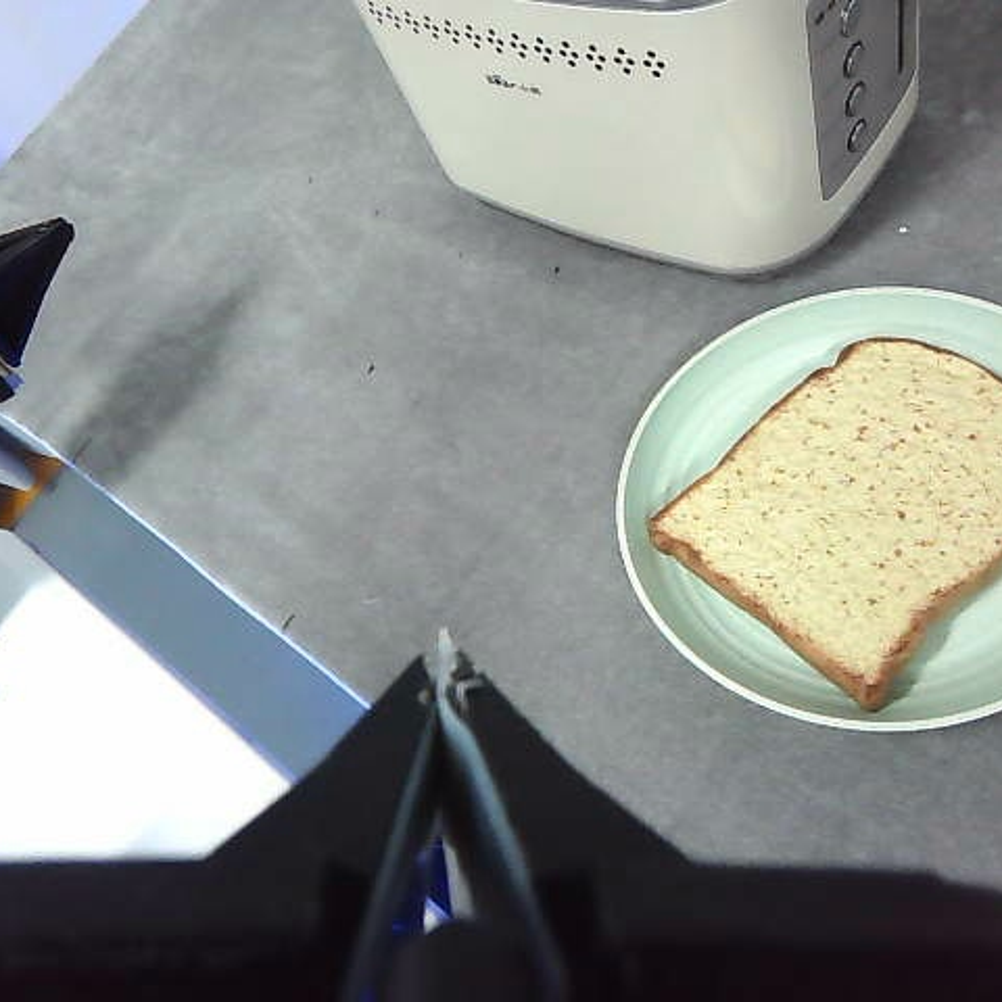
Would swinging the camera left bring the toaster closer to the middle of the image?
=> No.
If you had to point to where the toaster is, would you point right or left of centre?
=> Right.
